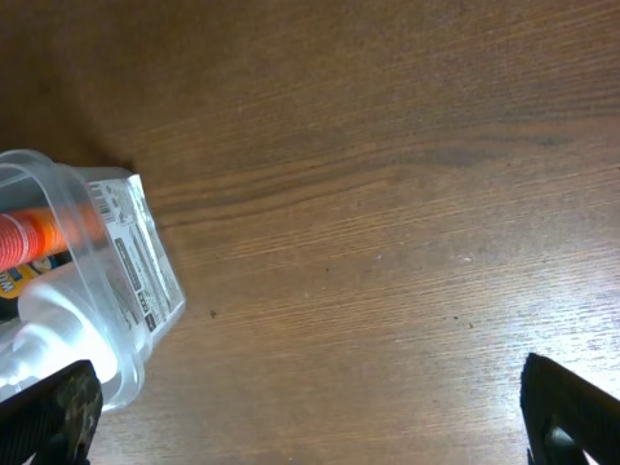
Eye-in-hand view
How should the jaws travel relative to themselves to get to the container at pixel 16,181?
0.133 m left, 0.010 m up and 0.117 m forward
